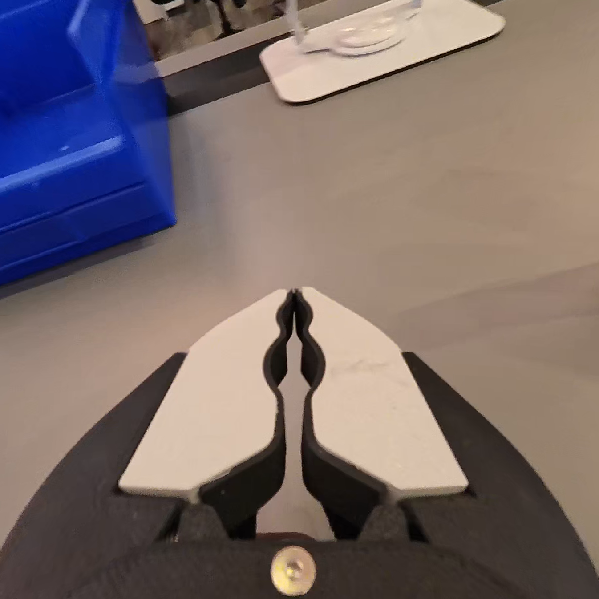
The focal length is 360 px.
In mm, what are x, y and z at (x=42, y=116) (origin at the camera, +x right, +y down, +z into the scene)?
(-289, -204, 413)

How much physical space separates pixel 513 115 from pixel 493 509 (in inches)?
12.28

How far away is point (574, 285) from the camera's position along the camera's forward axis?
188 millimetres

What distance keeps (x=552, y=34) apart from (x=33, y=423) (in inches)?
20.12

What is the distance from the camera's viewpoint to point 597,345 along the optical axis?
0.167m

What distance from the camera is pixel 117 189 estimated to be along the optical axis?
0.239 metres

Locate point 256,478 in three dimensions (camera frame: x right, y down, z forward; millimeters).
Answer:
(-8, 34, 67)

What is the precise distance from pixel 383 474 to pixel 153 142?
11.93 inches

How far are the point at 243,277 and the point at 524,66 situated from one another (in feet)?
0.987

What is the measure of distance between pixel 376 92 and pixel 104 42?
0.741ft

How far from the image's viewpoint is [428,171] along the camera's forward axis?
26.6 centimetres

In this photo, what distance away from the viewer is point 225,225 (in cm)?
27.8

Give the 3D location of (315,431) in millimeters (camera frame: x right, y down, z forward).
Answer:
(3, 27, 71)

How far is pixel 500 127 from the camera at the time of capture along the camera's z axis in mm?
278

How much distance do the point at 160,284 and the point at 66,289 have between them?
80mm

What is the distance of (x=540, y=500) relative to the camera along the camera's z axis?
0.196 feet

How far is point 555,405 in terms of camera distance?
156 mm

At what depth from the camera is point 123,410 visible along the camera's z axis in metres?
0.076
